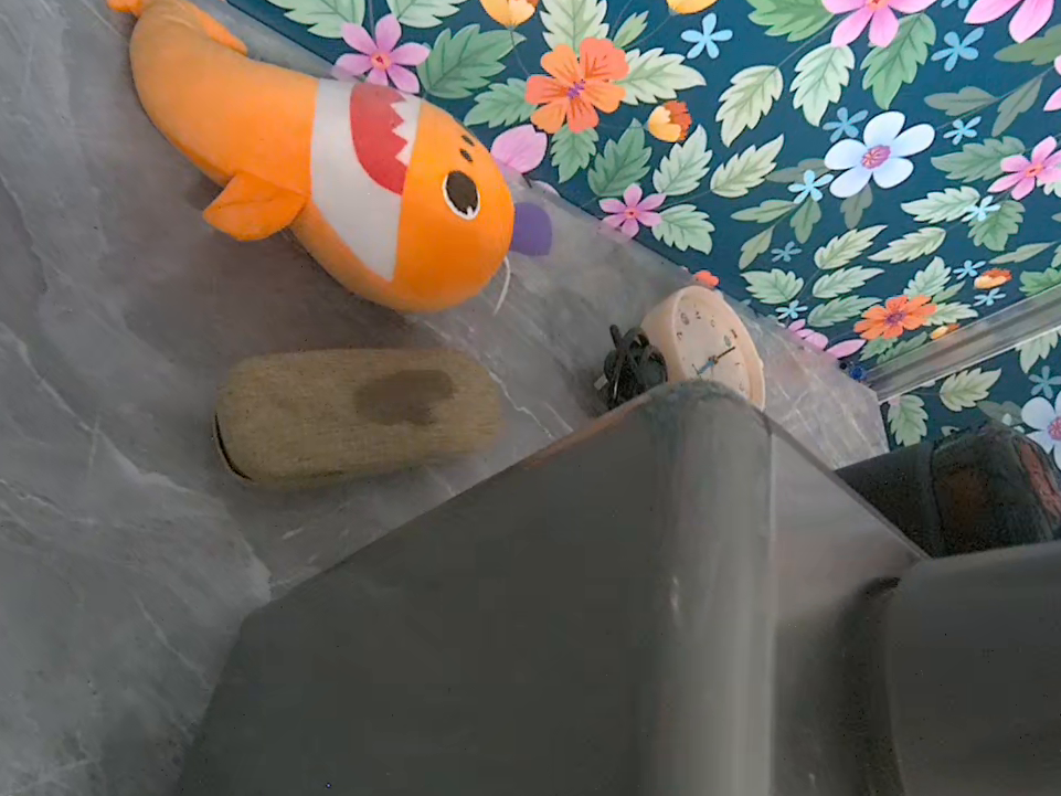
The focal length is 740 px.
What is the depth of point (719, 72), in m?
0.546
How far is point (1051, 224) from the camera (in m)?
0.732
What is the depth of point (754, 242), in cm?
71.6
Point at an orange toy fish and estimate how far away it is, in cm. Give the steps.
Pixel: (343, 162)
Edge pixels: (256, 239), (327, 80)
Span in the image = sqrt((327 - 256)^2 + (239 - 80)^2) = 174 px
True span: about 8.2 cm
Depth = focal length * true span / span in the image = 740 * 8.2 / 174 = 34.9 cm
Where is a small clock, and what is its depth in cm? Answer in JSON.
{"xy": [697, 332], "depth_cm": 62.3}
